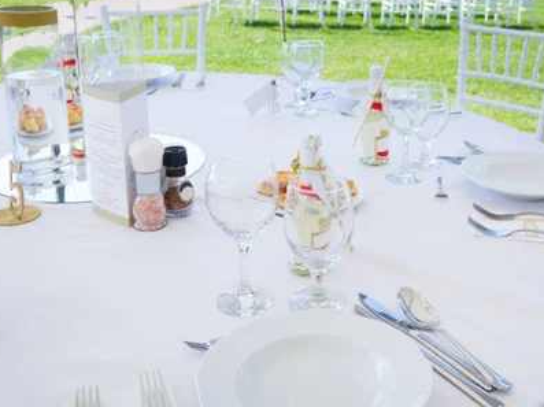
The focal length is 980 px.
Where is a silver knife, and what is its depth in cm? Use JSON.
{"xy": [425, 341], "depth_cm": 111.9}
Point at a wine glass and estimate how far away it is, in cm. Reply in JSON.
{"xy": [243, 221], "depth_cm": 117.7}
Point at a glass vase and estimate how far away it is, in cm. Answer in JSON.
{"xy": [34, 92], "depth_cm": 146.3}
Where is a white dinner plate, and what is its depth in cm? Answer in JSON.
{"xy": [526, 174], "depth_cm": 155.2}
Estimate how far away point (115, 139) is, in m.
1.32
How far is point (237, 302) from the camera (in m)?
1.18
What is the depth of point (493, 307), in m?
1.19
